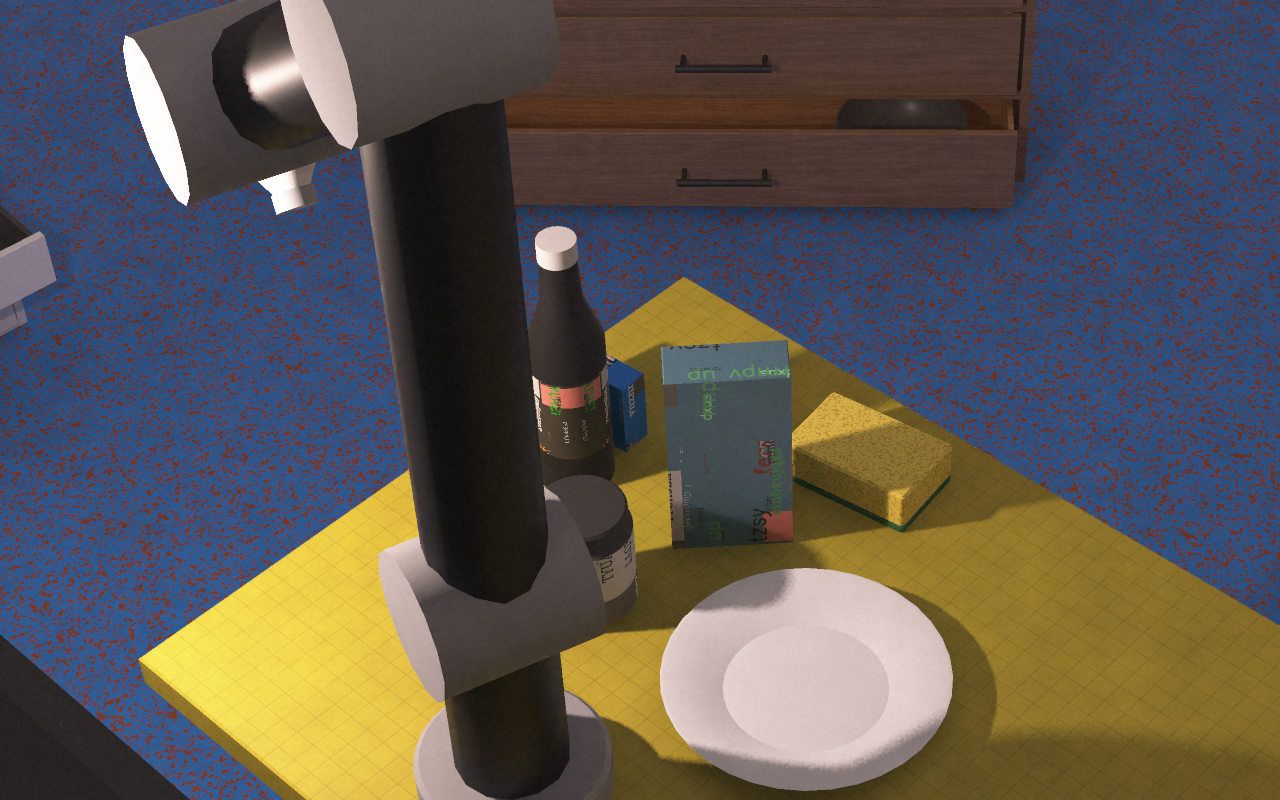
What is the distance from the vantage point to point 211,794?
292.1 centimetres

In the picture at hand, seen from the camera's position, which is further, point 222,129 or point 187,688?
point 187,688

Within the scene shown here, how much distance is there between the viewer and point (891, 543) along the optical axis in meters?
1.871

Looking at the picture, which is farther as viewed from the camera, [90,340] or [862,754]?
[90,340]

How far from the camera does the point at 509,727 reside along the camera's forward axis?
1617 mm

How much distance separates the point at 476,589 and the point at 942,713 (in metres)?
0.381

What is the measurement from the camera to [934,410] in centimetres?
334.2

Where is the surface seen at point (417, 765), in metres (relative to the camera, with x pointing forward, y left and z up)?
(1.693, 0.151, -0.248)

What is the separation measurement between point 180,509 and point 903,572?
5.356 feet

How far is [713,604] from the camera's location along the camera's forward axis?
181.3cm

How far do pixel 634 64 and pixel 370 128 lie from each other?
2356 millimetres

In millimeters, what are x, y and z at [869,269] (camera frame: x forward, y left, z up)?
(3564, -328, 187)

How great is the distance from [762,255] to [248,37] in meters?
2.257

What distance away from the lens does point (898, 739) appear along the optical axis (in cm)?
171.7

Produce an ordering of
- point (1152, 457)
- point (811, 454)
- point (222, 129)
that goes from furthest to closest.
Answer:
point (1152, 457) > point (811, 454) > point (222, 129)

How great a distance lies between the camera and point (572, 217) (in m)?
3.684

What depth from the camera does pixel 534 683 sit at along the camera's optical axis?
160.0 cm
